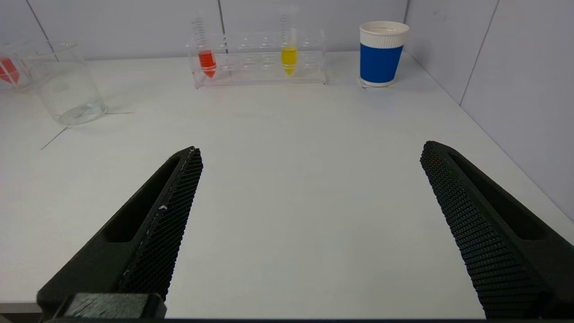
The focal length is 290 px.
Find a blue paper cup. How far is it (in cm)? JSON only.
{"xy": [383, 34], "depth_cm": 44.0}
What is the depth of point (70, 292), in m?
0.063
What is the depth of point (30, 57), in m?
0.374
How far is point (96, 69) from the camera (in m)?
0.624
